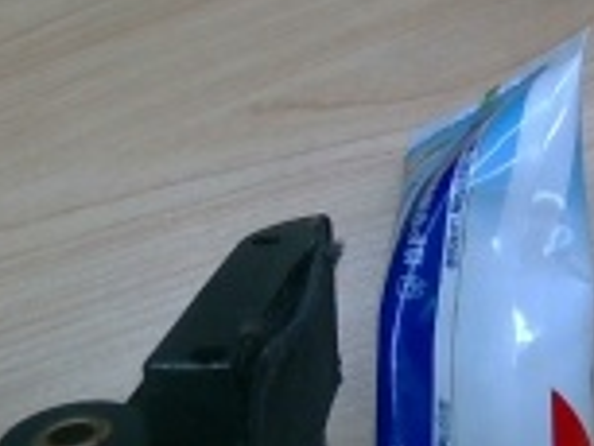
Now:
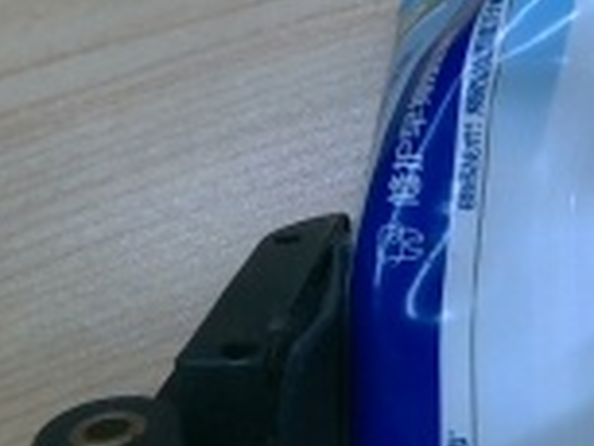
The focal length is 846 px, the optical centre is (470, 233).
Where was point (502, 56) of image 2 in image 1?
[473, 182]
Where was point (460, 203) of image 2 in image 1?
[447, 265]
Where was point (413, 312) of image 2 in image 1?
[418, 326]
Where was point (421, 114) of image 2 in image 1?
[424, 213]
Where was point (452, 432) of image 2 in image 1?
[440, 397]
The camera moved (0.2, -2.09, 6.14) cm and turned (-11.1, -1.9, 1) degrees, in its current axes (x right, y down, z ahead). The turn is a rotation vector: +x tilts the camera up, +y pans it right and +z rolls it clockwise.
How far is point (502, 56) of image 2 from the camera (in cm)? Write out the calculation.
In image 1: (473, 182)
Lens distortion: small
Without the rotation = (473, 182) rotated by (11.1, 1.9, -1) degrees = (499, 13)
Shift in y = 13 - 56 = -43 px
Pixels from centre = 13 - 233 = -220 px
Depth = (focal length * move down - pixels from centre * move ahead) / shift = (846 * (-2.09) - (-220) * 6.14) / (-43) = (-1768.14 - (-1350.8)) / (-43) = -417.34 / (-43) = 9.7 cm
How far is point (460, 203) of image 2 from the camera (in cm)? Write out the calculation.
In image 1: (447, 265)
Lens distortion: small
Without the rotation = (447, 265) rotated by (11.1, 1.9, -1) degrees = (474, 100)
Shift in y = 100 - 203 = -103 px
Pixels from centre = 100 - 233 = -133 px
Depth = (focal length * move down - pixels from centre * move ahead) / shift = (846 * (-2.09) - (-133) * 6.14) / (-103) = (-1768.14 - (-816.62)) / (-103) = -951.52 / (-103) = 9.2 cm
